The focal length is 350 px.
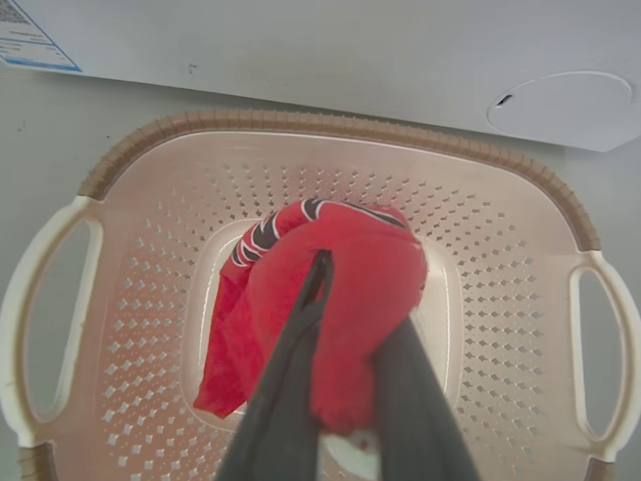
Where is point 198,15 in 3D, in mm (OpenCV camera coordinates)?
(-86, -158, 249)

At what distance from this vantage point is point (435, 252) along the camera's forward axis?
1.108 ft

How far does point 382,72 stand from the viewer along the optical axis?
0.278 m

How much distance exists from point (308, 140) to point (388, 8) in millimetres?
99

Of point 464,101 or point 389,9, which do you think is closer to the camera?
point 389,9

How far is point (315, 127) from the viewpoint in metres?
0.215

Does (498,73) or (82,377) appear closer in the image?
(82,377)

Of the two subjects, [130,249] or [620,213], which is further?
[620,213]

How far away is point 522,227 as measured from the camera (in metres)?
0.245

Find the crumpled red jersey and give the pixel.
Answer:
(360,247)

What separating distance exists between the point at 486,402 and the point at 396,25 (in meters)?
0.301

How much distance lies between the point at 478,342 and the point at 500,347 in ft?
0.097

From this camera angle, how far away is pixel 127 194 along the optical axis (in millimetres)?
206

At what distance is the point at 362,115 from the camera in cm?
35.3

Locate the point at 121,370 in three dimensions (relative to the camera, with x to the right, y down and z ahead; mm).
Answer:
(-117, 77, 218)

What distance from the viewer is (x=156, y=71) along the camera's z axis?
328 mm

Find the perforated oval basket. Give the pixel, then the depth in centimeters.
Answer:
(332, 122), 21.3 centimeters

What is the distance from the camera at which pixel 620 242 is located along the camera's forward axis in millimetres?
359
